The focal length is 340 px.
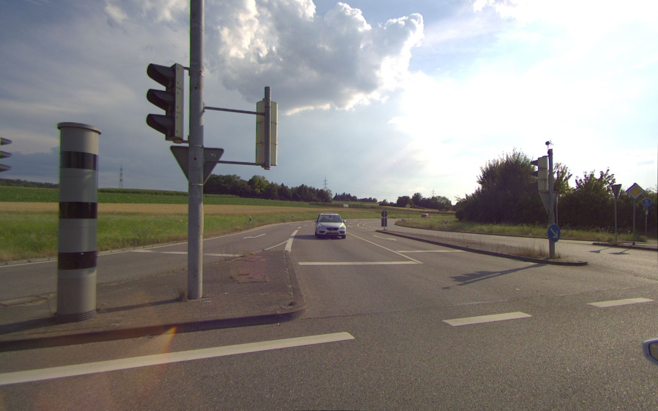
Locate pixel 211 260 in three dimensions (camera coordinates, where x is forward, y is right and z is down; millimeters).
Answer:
(9084, -3218, 1350)

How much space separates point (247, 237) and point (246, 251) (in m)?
7.02

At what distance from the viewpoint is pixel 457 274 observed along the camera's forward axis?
808 centimetres

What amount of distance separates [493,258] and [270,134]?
333 inches

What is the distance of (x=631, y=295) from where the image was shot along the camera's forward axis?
623 centimetres

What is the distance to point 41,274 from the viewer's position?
7.29 meters

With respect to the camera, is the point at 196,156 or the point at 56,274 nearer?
the point at 196,156

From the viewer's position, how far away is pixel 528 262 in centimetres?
1023

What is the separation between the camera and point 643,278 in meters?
8.01

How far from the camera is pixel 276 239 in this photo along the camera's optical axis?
661 inches

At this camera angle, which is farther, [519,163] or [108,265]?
[519,163]

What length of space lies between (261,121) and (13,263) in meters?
8.19

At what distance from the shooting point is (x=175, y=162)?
5464 millimetres

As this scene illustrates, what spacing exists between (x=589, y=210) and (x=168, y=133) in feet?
123

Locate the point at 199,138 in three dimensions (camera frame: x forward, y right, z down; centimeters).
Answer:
(548, -214, -109)

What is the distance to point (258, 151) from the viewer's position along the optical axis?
6.01 metres

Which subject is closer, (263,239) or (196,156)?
(196,156)

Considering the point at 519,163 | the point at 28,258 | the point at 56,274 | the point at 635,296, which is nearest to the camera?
the point at 635,296

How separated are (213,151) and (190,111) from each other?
2.28 ft

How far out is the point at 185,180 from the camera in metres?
5.36

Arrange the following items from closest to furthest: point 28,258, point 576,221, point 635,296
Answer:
point 635,296, point 28,258, point 576,221

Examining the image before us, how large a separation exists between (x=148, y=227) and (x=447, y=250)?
1365cm

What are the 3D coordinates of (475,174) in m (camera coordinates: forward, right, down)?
(52.15, 22.24, -4.97)
